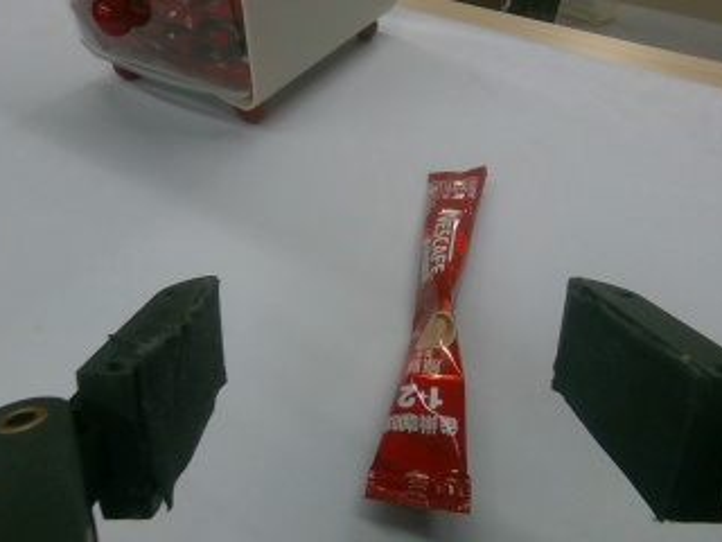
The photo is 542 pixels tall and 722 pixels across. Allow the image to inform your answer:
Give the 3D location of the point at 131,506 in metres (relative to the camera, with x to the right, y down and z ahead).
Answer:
(-0.032, 0.033, 0.067)

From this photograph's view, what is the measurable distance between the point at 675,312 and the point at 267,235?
0.162 m

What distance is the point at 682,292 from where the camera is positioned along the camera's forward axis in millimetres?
196

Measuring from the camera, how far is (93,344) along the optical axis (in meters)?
0.167

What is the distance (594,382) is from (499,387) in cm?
8.2

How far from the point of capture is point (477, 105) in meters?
0.283

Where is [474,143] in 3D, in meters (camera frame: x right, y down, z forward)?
(0.059, -0.066, 0.257)

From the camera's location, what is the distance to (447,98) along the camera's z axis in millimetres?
287

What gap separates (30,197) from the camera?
21.6 centimetres

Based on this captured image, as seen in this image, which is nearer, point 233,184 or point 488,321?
point 488,321

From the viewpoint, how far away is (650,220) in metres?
0.223

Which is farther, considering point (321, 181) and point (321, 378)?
point (321, 181)

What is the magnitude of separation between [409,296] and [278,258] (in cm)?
5.5

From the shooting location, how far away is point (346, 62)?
312 mm

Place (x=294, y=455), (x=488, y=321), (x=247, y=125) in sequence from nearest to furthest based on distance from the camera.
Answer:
(x=294, y=455) < (x=488, y=321) < (x=247, y=125)

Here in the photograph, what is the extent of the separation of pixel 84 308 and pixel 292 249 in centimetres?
8.1

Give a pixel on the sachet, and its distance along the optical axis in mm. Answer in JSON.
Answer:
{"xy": [432, 339], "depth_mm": 152}

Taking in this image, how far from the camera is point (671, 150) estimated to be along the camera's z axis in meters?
0.261
